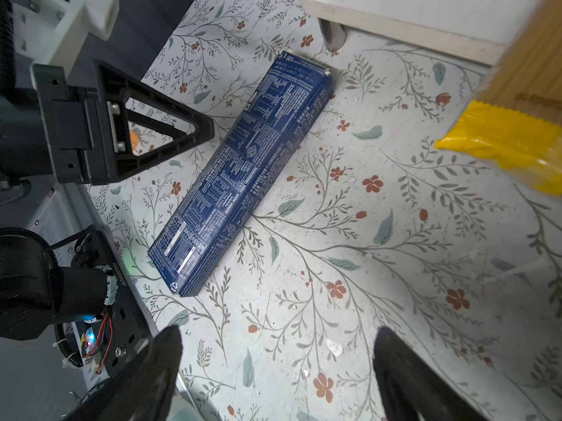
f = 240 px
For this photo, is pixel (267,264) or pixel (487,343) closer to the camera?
pixel (487,343)
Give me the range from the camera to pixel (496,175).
0.185 metres
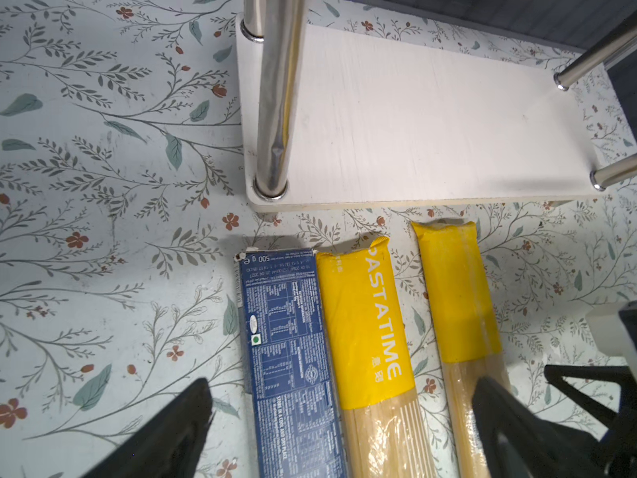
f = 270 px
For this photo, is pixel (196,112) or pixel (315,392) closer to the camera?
pixel (315,392)
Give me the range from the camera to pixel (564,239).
0.395 metres
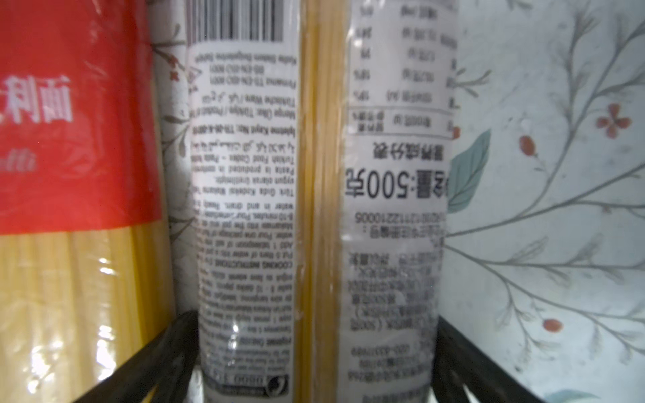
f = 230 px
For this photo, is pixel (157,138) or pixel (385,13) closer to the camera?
pixel (385,13)
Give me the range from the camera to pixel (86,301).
0.070 metres
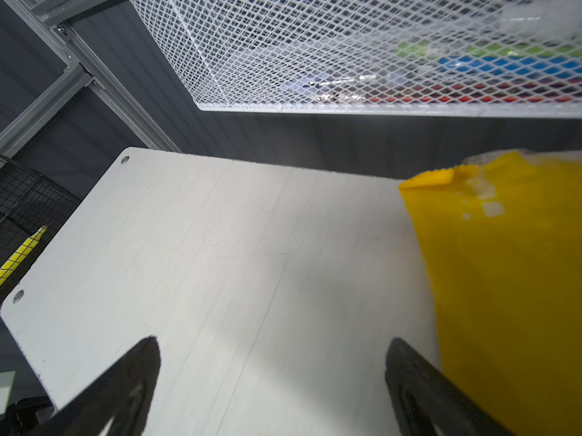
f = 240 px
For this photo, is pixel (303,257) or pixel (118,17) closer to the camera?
pixel (303,257)
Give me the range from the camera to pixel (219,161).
0.216 metres
